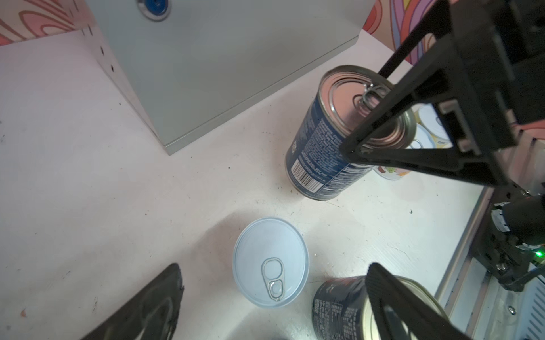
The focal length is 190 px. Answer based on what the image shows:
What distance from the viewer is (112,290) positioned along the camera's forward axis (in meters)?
0.200

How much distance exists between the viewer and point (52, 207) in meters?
0.225

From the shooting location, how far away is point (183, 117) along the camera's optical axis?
0.827ft

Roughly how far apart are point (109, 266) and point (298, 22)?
0.388m

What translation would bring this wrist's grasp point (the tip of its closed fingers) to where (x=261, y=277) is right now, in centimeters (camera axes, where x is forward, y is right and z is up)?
(8.3, -1.1, -4.5)

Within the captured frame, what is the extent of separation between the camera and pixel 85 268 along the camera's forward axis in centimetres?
20.5

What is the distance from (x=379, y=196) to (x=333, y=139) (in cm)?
21.3

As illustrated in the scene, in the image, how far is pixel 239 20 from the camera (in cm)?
21.6

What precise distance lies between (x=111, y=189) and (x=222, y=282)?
0.181 metres

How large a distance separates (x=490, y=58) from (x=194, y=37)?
0.219 m

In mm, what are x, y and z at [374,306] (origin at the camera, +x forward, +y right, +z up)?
(86, 45, -59)

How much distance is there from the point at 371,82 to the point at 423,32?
0.045 m

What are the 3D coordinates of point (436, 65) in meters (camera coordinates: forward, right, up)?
(0.075, 0.064, 0.037)

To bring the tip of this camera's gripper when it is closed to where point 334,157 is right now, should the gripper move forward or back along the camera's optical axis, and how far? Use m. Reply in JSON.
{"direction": "forward", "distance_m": 0.064}

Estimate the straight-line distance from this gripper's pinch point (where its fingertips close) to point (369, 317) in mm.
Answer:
95

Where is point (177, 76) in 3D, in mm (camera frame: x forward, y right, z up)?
(207, -105, 92)

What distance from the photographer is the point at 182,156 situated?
0.925ft

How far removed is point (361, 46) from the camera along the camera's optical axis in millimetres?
516

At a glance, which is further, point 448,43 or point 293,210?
point 293,210

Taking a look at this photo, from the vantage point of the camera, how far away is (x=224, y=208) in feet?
0.848

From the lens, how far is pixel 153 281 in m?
0.085

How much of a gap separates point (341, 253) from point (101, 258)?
28.6 cm

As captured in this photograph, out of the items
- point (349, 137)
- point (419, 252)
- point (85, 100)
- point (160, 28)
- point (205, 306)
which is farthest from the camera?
point (85, 100)

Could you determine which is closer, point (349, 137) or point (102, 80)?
point (349, 137)

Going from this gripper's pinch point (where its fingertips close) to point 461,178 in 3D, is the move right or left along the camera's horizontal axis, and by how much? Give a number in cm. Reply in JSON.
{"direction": "right", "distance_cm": 9.4}

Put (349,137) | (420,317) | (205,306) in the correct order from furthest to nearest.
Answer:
(205,306), (349,137), (420,317)

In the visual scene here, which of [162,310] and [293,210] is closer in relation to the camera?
[162,310]
